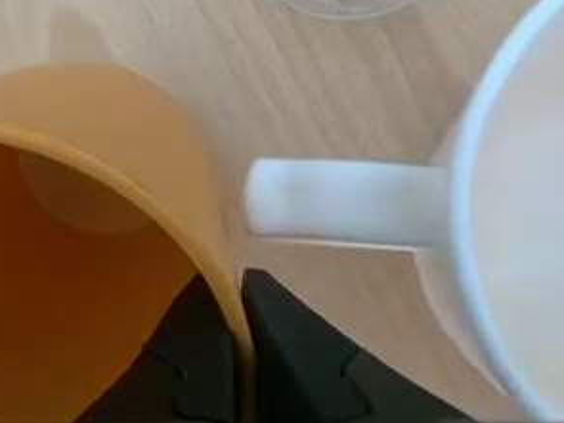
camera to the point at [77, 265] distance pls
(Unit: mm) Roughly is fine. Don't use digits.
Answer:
One hundred sixty-one millimetres.
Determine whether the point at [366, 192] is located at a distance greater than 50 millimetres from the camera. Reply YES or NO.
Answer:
YES.
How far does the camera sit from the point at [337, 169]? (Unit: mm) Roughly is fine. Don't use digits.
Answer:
One hundred fourteen millimetres.
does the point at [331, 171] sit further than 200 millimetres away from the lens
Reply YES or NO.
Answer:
NO.
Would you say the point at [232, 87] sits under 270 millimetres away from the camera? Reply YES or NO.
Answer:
YES.
